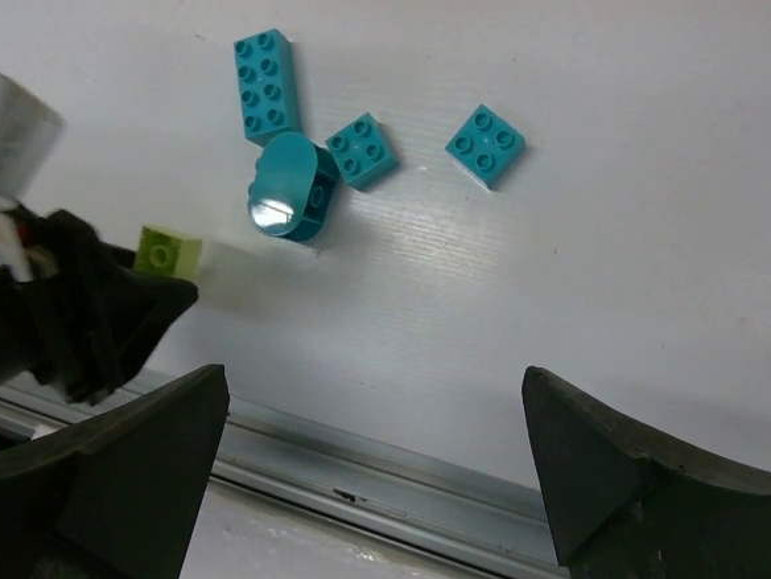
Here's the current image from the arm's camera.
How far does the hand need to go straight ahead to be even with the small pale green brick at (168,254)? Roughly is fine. 6in
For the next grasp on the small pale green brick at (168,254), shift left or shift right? Left
